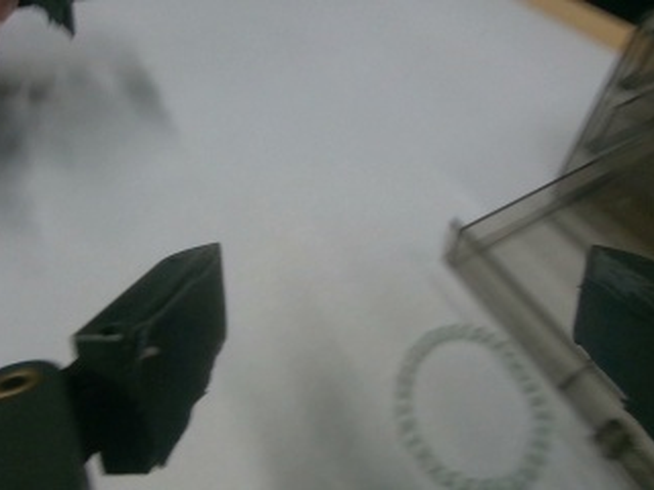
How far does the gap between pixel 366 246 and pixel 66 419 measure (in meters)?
0.18

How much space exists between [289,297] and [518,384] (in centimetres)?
10.7

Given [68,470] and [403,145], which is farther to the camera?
[403,145]

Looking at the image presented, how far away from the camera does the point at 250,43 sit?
1.196 ft

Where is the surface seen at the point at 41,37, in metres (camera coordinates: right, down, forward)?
(-0.234, -0.171, 0.378)

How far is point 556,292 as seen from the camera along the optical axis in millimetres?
206

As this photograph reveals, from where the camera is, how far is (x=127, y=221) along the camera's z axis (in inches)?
9.60

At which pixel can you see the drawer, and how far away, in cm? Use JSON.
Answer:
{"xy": [538, 276], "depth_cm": 21.2}

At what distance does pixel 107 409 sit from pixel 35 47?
40.6 centimetres

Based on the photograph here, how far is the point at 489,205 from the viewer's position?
244mm

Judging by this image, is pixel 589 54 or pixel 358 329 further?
pixel 589 54

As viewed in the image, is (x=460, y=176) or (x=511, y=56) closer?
(x=460, y=176)

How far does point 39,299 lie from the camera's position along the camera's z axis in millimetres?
215

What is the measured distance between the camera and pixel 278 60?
13.65 inches

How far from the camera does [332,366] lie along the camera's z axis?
0.19 meters

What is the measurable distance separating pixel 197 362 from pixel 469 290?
0.16 m

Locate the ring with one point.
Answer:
(475, 419)

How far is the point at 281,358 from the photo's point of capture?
191 millimetres

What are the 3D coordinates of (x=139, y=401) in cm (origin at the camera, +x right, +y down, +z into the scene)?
(-2.6, 2.2, 6.3)
